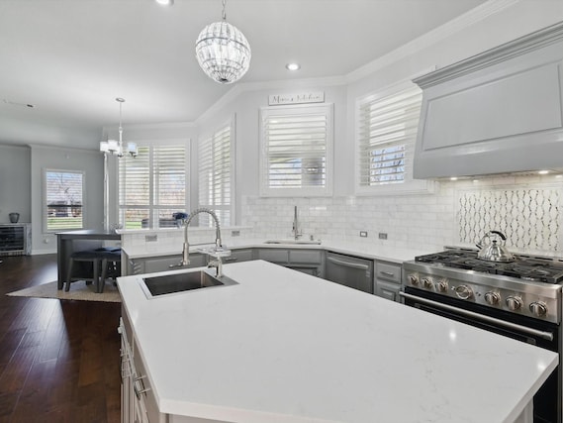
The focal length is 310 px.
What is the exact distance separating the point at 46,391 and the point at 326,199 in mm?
3009

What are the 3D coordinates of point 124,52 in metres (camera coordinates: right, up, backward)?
(-1.64, 1.66, -3.36)

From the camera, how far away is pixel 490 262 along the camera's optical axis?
6.82ft

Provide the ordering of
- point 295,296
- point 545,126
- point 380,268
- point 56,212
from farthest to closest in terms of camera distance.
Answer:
point 56,212
point 380,268
point 545,126
point 295,296

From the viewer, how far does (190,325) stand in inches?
40.9

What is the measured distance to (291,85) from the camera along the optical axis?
12.7 feet

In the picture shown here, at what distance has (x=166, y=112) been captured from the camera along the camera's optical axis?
5.45 metres

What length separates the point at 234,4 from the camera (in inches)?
97.7

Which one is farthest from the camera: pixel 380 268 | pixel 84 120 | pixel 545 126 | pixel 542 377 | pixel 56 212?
pixel 56 212

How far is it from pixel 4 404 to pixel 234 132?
134 inches

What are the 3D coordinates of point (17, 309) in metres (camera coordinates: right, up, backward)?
(-3.22, -1.20, -3.96)

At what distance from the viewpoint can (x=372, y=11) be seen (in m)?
2.52

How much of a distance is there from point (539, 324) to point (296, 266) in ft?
6.74

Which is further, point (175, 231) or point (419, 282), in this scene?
point (175, 231)

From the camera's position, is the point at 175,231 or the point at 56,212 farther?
the point at 56,212

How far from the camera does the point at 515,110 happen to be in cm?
191

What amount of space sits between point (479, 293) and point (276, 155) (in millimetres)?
2696

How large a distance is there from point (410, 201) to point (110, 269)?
4.41m

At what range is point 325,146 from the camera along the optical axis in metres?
3.73

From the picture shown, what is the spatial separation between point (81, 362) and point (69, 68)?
321cm

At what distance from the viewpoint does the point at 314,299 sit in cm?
131

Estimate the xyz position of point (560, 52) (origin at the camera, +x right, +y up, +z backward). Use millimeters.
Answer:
(1603, 914, -1745)

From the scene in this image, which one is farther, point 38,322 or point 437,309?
point 38,322
